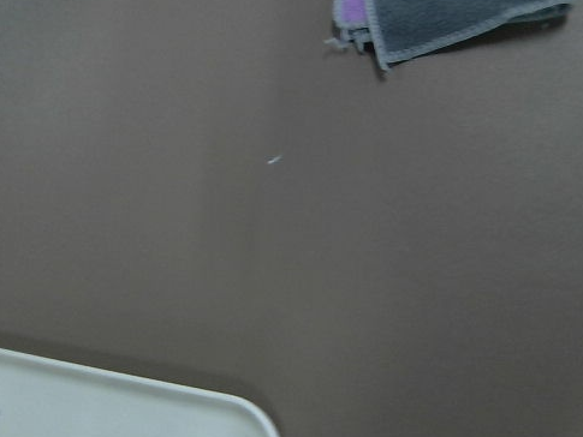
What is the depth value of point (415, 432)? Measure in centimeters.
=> Point (415, 432) sits about 28.2 cm away.
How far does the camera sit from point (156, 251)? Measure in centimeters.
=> Point (156, 251) sits about 34.3 cm away.
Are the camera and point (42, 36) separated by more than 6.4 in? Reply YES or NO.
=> YES
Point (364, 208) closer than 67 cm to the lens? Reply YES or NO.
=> YES
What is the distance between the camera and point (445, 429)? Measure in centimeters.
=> Its depth is about 27.9 cm.
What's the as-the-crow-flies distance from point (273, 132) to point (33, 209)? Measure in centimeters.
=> About 17.1 cm, straight-line.
